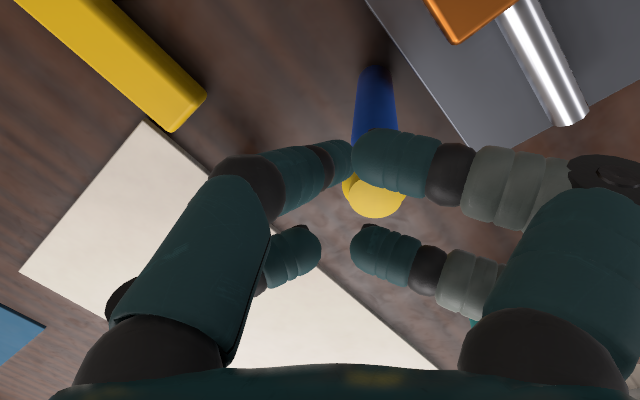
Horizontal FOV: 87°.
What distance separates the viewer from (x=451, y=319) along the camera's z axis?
488 millimetres

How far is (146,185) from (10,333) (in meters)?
0.603

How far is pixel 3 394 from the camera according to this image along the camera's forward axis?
968 mm

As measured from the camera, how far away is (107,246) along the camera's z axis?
473 millimetres

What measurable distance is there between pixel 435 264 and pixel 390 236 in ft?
0.054

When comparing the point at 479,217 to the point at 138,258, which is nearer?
the point at 479,217

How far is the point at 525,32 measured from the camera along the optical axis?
189 millimetres

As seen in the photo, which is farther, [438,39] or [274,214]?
[438,39]

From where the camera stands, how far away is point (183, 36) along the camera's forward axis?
29.3cm

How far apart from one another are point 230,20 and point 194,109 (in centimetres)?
8.2

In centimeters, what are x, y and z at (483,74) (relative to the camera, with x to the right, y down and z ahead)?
(11.6, -8.9, 23.8)

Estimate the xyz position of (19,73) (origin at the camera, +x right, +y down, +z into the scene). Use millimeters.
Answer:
(-299, -126, 335)

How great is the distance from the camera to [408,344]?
0.528 metres

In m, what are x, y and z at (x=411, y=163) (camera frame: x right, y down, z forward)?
(0.022, -0.009, 0.081)

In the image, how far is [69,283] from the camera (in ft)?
1.788

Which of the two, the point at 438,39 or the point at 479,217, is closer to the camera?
the point at 479,217

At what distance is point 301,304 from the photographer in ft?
1.637

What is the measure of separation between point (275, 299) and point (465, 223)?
287 millimetres

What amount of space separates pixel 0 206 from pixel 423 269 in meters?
0.593

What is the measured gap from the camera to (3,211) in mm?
468

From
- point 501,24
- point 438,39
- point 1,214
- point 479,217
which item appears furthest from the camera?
point 1,214

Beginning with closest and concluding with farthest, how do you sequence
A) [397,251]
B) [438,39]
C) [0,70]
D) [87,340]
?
[397,251], [438,39], [0,70], [87,340]

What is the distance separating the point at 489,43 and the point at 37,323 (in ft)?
2.841
